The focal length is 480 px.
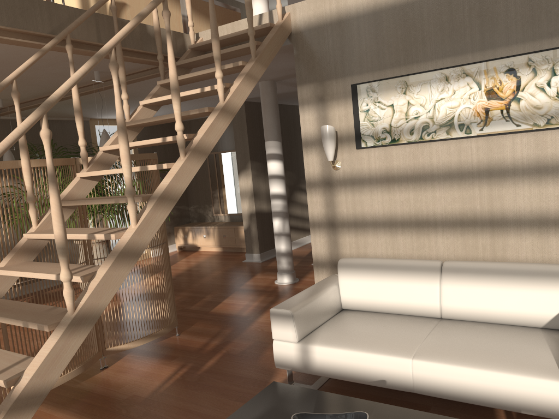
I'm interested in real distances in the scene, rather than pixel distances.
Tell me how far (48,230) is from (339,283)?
1.95 metres

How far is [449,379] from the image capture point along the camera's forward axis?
2.44m

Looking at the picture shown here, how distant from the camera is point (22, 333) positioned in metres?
4.87

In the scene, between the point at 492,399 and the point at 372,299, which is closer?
the point at 492,399

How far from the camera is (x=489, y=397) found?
2.34 metres

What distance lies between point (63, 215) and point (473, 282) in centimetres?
232

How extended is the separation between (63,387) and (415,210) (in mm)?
2867

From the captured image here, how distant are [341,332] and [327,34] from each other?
2236 mm

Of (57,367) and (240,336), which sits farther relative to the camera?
(240,336)

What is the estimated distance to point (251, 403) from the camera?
94.4 inches

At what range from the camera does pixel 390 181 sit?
3619 millimetres

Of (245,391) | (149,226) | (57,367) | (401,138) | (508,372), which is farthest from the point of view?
(401,138)

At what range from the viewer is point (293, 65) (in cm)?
481

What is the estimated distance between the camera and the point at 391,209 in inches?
144

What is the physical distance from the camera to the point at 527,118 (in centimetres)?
306

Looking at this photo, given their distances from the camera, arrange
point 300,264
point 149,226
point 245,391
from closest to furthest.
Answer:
point 149,226
point 245,391
point 300,264

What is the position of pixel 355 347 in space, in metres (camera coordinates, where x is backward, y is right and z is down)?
(-2.75, 0.43, 0.78)

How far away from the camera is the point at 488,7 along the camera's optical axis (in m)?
3.11

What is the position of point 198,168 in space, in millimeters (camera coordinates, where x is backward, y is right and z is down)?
(-2929, -490, -246)

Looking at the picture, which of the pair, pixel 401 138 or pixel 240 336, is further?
pixel 240 336

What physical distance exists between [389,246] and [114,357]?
7.92 feet

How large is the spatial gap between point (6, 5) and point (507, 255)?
3.63m

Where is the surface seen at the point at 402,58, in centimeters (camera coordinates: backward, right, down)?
(-345, 87, -108)
